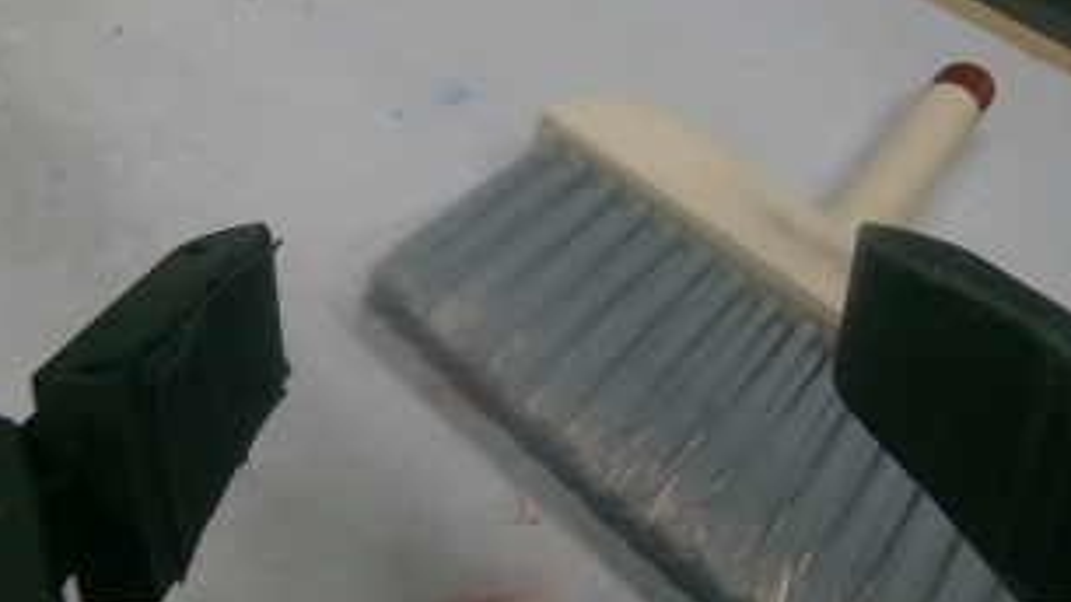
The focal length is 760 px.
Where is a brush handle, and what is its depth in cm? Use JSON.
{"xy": [918, 145], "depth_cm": 24.1}
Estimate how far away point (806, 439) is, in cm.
15.4
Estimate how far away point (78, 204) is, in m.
0.175
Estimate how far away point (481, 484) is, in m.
0.150
